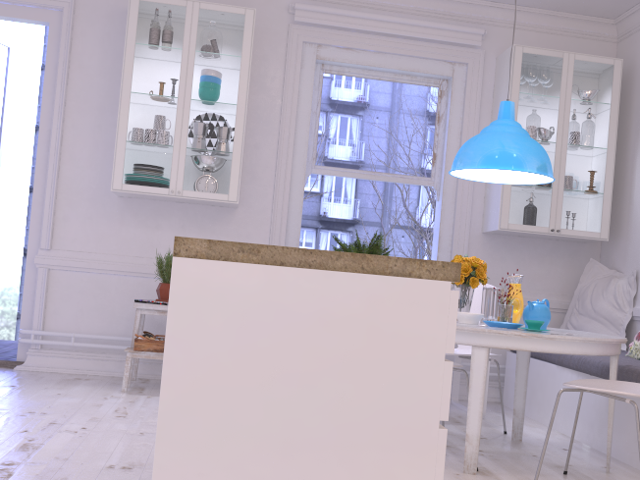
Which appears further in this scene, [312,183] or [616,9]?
[312,183]

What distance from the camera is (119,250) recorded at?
241 inches

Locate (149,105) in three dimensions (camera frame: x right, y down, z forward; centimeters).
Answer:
(-111, -88, 578)

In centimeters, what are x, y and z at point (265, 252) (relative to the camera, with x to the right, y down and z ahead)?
(-12, 3, 196)

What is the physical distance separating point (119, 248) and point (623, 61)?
3.93 meters

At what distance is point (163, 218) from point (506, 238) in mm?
2498

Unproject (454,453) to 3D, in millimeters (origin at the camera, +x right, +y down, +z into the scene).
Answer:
(649, 1030, 4133)

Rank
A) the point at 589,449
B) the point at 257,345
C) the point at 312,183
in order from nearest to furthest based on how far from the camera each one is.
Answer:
the point at 257,345, the point at 589,449, the point at 312,183

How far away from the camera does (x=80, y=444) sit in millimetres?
3708

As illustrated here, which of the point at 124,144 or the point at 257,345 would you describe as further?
the point at 124,144

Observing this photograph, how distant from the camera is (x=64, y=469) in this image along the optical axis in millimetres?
3238

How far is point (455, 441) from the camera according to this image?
14.7 feet

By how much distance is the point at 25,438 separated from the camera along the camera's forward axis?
3.74 meters

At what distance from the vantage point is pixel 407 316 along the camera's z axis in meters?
1.98

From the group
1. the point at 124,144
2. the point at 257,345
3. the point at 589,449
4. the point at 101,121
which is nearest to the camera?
the point at 257,345

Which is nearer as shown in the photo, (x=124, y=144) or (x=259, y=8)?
(x=124, y=144)

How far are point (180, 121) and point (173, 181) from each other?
396mm

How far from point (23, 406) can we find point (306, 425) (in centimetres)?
300

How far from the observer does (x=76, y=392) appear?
5.16m

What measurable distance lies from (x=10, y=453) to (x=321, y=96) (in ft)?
12.4

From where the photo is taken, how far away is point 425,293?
78.4 inches

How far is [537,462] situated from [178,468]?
8.53 feet

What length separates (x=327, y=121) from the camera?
254 inches
